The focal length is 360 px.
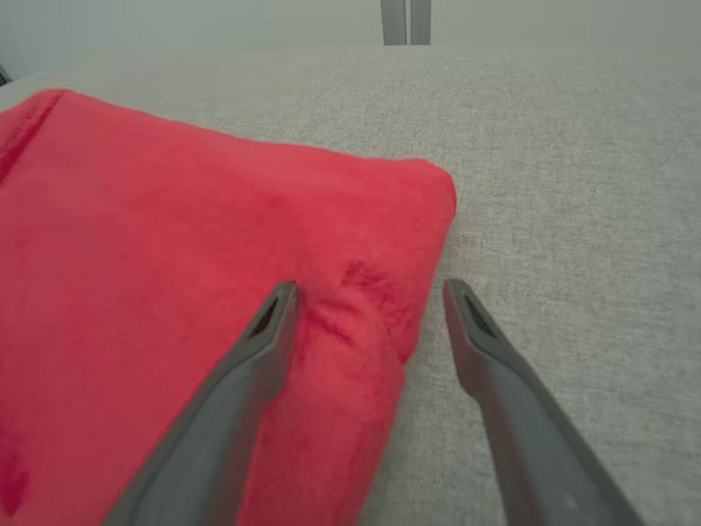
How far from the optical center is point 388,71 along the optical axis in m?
0.262

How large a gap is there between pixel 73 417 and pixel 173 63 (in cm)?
35.5

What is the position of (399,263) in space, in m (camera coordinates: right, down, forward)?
(0.015, 0.000, 0.113)

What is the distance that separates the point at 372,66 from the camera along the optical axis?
273 mm

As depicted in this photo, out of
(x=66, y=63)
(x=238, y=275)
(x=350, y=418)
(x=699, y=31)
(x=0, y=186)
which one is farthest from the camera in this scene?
(x=66, y=63)

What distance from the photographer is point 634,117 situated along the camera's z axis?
188 mm

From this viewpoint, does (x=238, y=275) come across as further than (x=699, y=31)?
No

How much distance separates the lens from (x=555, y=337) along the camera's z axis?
12.0 centimetres

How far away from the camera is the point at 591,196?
6.07 inches

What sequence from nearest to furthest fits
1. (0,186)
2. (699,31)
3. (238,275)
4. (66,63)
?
(238,275) → (0,186) → (699,31) → (66,63)

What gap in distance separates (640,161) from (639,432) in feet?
0.422

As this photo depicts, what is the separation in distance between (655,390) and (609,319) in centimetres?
2.5

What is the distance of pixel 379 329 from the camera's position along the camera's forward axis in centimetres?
10.3

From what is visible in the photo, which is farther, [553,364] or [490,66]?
[490,66]

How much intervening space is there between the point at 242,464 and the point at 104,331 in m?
0.072

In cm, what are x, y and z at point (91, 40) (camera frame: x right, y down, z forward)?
(-56.5, -48.6, 76.6)

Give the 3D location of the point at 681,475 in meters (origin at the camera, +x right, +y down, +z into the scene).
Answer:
(0.090, 0.058, 0.093)

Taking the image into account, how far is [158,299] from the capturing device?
111 mm

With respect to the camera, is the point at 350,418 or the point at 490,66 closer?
the point at 350,418

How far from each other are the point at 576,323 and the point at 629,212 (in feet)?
0.204

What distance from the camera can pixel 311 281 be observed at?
10.7cm

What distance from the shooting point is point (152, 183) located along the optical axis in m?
0.128

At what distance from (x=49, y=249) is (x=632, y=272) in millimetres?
210
